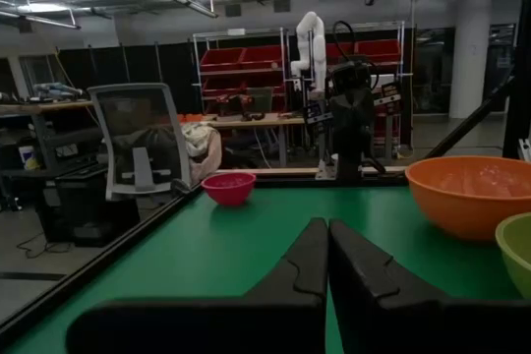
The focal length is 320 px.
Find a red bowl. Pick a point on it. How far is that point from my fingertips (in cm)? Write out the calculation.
Where the fingertips would meet: at (334, 236), depth ≈ 11.0 cm
Red bowl: at (227, 187), depth ≈ 65.6 cm
Ahead = object depth − fingertip depth = 65.6 − 11.0 = 54.6 cm
Right of the fingertips ≈ -17.0 cm
Down from the fingertips ≈ -0.5 cm
Total distance = √(ahead² + right² + down²) = √(54.6² + (-17.0)² + (-0.5)²) = 57.2 cm
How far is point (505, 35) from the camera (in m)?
4.276
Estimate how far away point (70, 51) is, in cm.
411.1
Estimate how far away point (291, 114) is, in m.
2.750
